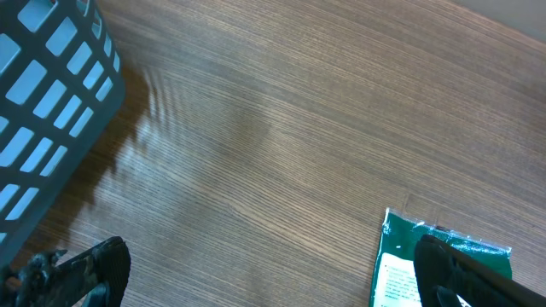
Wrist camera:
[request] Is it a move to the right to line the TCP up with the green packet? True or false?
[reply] true
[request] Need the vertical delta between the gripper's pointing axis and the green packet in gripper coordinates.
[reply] 0.157 metres down relative to the gripper axis.
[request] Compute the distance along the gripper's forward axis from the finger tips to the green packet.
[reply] Looks like 0.102 metres.
